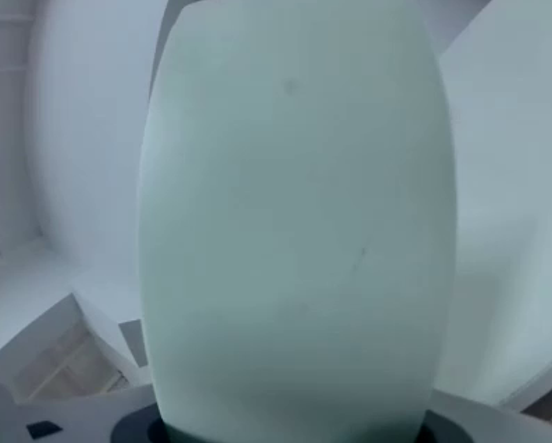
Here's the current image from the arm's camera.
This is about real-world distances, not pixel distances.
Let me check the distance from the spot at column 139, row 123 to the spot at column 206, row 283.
Approximately 93.5 centimetres
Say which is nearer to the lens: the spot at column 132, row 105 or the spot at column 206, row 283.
The spot at column 206, row 283
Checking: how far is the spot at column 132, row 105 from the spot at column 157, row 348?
Approximately 98.9 centimetres
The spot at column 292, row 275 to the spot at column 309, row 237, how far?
Approximately 0.9 centimetres
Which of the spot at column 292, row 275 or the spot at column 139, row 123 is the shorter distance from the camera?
The spot at column 292, row 275
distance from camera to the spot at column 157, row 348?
Approximately 4.7 centimetres
